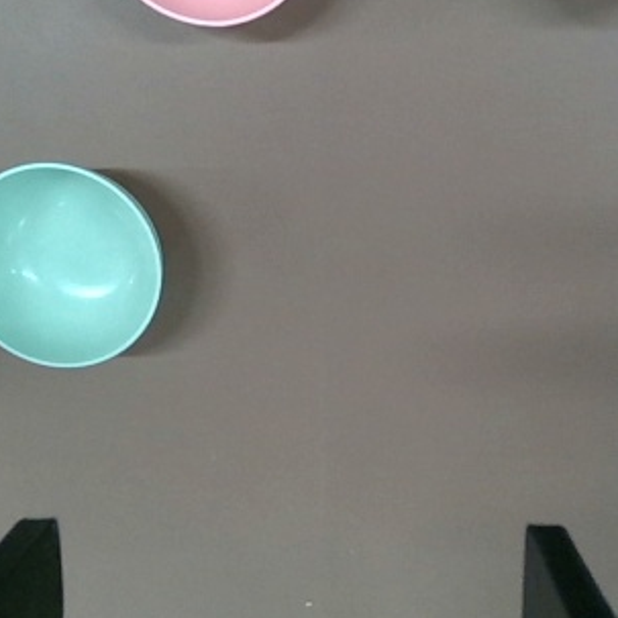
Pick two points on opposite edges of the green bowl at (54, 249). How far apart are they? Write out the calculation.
True size ≈ 13.3 cm
Edges: (57, 164), (57, 366)
Size in pixels = 366 − 164 = 202 px
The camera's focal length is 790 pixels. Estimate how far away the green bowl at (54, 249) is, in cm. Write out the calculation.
Distance from the camera = focal length × true size / size in pixels = 790 × 13.3 / 202 = 52.0 cm
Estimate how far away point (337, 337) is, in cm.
55.9
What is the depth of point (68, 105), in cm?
52.7
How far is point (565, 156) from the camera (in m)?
0.523
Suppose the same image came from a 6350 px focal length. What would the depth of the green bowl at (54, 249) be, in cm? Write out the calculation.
Distance from the camera = focal length × true size / size in pixels = 6350 × 13.3 / 202 = 418.1 cm
